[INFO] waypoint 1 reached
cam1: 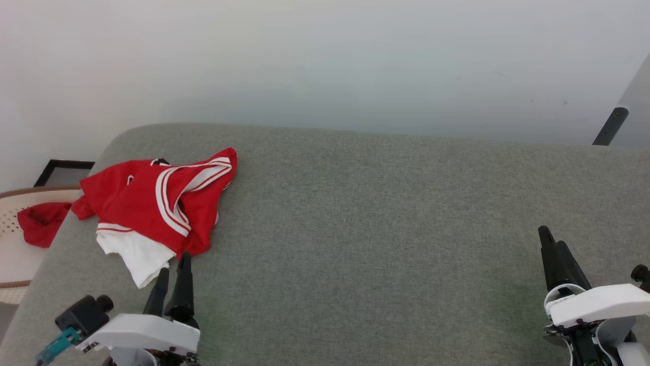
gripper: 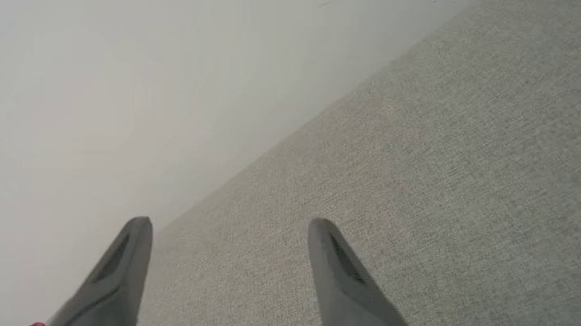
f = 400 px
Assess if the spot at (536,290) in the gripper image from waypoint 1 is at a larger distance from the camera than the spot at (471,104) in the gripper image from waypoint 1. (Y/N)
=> N
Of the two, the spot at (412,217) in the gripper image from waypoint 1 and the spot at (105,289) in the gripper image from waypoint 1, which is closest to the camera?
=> the spot at (105,289) in the gripper image from waypoint 1
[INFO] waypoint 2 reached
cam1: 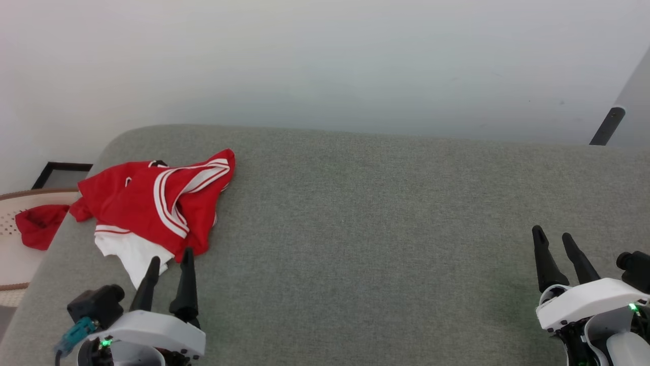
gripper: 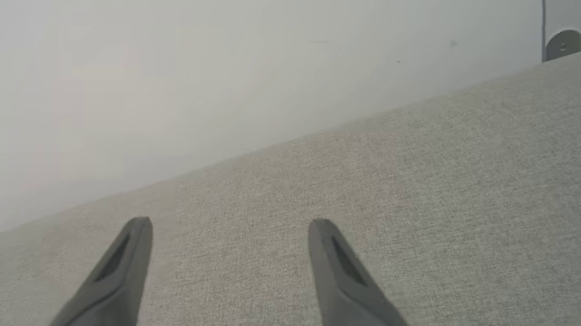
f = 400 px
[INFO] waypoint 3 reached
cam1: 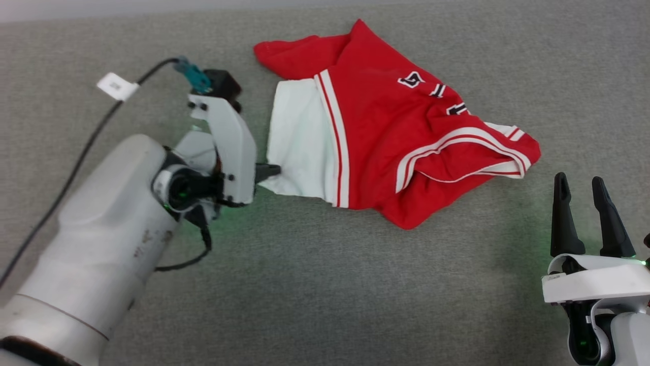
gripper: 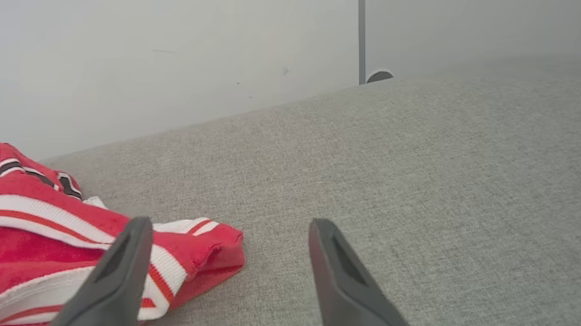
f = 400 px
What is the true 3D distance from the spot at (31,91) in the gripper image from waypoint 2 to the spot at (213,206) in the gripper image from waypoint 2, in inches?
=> 14.3 in
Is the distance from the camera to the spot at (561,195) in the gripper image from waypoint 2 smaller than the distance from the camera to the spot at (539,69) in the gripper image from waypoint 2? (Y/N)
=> Y
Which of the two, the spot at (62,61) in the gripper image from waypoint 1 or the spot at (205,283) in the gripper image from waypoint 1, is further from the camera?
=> the spot at (62,61) in the gripper image from waypoint 1
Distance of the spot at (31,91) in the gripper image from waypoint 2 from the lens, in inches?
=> 19.3 in
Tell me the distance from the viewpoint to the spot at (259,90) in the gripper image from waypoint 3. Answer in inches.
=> 19.8 in
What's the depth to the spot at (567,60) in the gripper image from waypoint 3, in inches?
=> 14.1 in
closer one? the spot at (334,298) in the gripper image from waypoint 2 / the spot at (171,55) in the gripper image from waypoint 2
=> the spot at (334,298) in the gripper image from waypoint 2
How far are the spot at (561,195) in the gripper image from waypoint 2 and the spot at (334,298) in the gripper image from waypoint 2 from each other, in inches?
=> 7.6 in
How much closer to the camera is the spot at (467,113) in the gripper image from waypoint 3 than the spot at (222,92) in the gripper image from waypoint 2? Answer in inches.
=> 8.6 in
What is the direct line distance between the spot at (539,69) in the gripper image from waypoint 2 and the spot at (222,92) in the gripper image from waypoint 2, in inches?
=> 12.8 in
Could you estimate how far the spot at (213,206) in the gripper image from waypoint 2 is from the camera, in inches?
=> 12.5 in
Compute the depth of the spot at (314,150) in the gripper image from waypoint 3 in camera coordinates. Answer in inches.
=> 10.4 in
